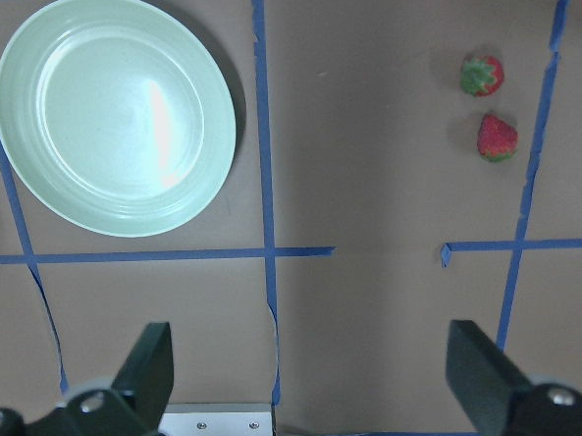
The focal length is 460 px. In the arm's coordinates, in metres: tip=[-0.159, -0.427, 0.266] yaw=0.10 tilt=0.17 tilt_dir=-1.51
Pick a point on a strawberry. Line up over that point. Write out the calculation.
Strawberry: pixel (482, 73)
Going straight down, the gripper lands at: (296, 153)
Offset right in the picture ≈ 0.143 m
Offset up in the picture ≈ 0.068 m
Picture right, in the arm's axes = (cos(yaw), sin(yaw)) = (cos(0.10), sin(0.10)) = (0.995, 0.100)
Picture up, in the arm's axes = (-sin(yaw), cos(yaw)) = (-0.100, 0.995)
Move = offset right × picture right + offset up × picture up = 0.143 × (0.995, 0.100) + 0.068 × (-0.100, 0.995) = (0.135, 0.082) m
New position = tip + move = (-0.159, -0.427) + (0.135, 0.082) = (-0.024, -0.345) m
Length of the move = √(0.135² + 0.082²) = 0.158 m
Lined up to begin with (within 0.02 m)? 0.158 ≥ 0.02, so no
